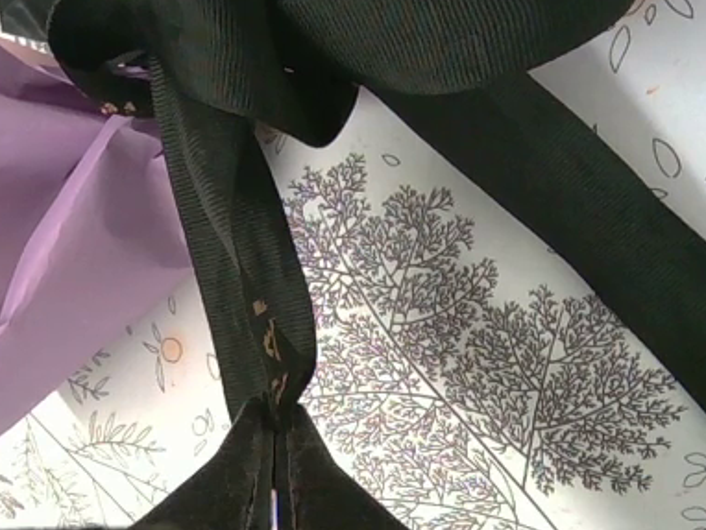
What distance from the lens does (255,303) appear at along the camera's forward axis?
0.142m

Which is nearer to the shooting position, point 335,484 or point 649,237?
point 335,484

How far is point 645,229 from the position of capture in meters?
0.168

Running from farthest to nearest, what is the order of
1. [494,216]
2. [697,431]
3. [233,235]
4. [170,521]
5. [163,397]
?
[163,397] > [494,216] > [697,431] > [233,235] > [170,521]

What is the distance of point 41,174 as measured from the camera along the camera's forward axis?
0.181 m

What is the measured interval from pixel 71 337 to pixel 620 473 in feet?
0.465

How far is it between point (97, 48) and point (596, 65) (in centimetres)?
11.5

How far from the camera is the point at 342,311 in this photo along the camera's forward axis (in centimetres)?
20.4

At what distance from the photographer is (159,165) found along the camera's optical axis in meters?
0.188

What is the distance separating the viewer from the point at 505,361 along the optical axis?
0.183m

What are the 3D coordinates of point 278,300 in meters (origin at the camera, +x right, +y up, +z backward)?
(-0.015, -0.007, -0.144)

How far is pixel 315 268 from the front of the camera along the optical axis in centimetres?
20.9

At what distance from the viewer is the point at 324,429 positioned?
7.97 inches

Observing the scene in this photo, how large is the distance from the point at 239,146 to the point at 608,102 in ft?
0.296

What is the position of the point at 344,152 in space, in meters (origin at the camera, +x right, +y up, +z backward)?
(-0.003, 0.031, -0.208)

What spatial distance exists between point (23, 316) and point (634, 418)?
147 mm

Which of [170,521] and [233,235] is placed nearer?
[170,521]

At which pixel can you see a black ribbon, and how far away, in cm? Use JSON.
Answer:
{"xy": [228, 235], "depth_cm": 14.1}
